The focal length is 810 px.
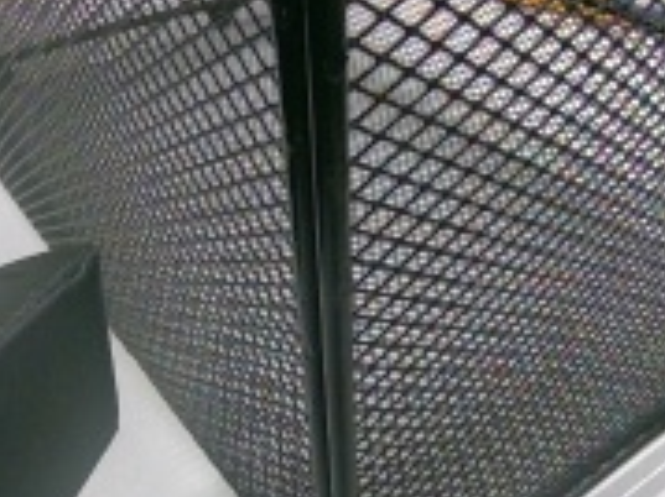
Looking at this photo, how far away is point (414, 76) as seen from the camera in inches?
3.22

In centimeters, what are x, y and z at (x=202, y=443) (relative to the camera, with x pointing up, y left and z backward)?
(-4.6, 3.0, -19.1)

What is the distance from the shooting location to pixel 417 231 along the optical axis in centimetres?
9.6

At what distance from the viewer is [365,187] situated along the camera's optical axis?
8.7 cm

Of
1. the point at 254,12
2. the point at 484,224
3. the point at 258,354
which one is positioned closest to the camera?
the point at 254,12

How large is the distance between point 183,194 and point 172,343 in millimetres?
57

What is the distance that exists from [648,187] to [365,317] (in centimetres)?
5.3

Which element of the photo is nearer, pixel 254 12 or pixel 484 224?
pixel 254 12

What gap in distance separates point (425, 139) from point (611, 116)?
0.102 feet

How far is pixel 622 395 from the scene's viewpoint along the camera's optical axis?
0.519 ft

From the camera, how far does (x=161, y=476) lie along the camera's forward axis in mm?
195

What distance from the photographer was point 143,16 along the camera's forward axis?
111 mm

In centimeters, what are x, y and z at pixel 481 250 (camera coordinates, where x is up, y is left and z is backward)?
(0.0, -2.0, -10.5)

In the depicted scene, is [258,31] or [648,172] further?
[648,172]

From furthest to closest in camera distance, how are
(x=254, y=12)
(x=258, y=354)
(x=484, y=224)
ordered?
(x=258, y=354) → (x=484, y=224) → (x=254, y=12)

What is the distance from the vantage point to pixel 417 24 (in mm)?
80

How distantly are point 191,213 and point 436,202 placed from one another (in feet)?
0.146

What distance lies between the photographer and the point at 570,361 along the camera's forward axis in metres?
0.137

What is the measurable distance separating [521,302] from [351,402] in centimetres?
3.1

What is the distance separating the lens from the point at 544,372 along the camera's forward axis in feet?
0.435

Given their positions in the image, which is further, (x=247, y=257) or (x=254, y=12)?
(x=247, y=257)

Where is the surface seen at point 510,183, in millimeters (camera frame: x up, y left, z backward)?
(8, -23, -102)

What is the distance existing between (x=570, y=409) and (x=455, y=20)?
0.089 meters
